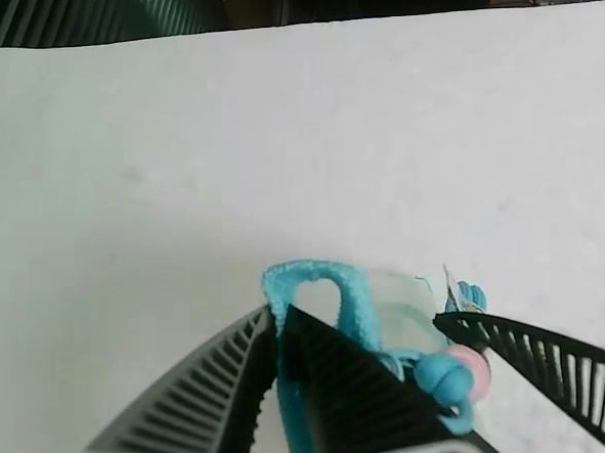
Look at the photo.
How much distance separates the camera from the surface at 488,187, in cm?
31.6cm.
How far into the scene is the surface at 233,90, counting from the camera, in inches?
Around 14.6in.
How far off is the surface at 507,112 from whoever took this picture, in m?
Approximately 0.323m.
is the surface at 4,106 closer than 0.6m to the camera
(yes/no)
Yes.
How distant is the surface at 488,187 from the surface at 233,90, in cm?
Roughly 20.7cm in a straight line.
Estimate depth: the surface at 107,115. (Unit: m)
Roughly 0.389m.
